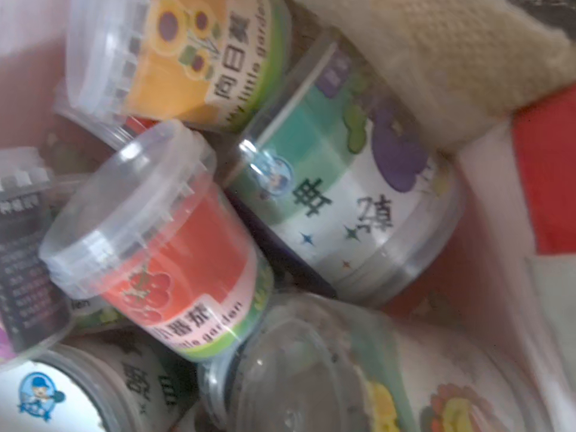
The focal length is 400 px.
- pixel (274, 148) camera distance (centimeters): 15.2
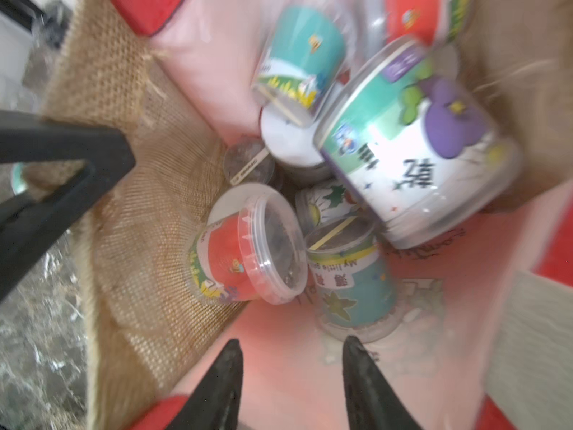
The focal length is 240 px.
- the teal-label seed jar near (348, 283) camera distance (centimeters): 15.6
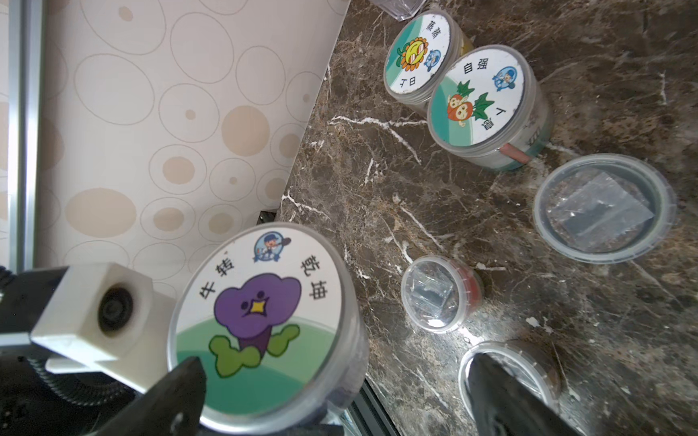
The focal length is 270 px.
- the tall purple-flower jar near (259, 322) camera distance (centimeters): 12.9
